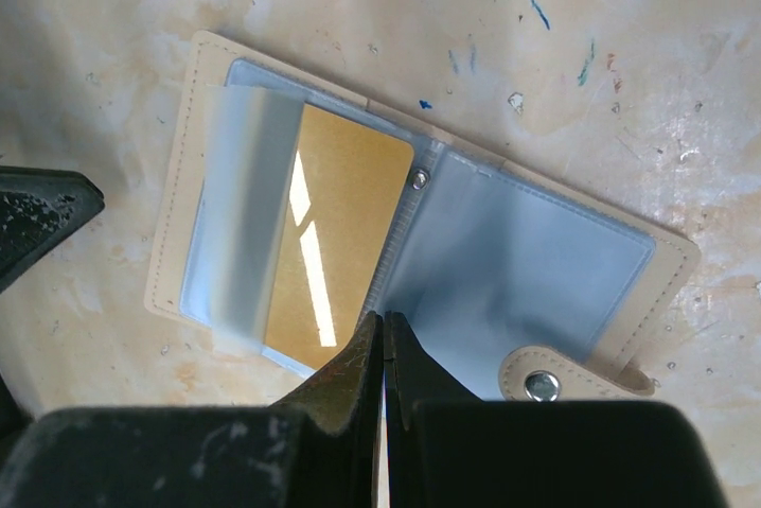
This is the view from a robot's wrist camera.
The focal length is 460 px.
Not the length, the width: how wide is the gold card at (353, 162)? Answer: 3.2 cm wide.
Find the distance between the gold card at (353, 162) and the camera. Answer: Close to 13.6 cm.
